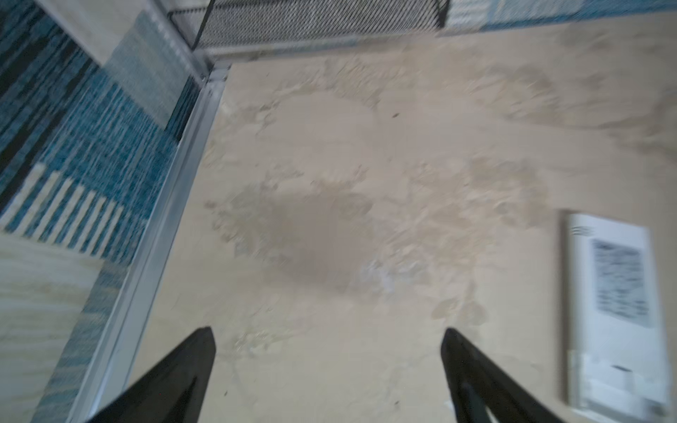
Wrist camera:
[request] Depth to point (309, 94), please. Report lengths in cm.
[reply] approximately 35.7 cm
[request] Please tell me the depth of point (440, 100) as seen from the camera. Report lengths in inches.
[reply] approximately 12.4 in
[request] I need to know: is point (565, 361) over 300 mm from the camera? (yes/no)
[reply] no
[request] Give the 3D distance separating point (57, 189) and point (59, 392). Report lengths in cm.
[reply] approximately 21.1 cm
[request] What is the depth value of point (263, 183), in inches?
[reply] approximately 12.0 in
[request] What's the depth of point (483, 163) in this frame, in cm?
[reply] approximately 26.9 cm
